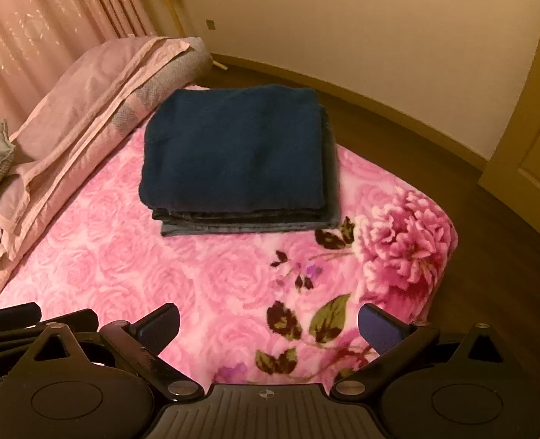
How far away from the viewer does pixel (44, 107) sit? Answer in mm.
700 millimetres.
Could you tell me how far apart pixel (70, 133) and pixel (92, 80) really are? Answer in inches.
7.0 inches.
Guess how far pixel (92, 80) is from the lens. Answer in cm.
62.7 centimetres.
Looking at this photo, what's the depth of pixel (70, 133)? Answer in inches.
23.2 inches.
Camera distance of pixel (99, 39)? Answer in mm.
1287 millimetres.
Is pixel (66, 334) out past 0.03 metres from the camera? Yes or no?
Yes.
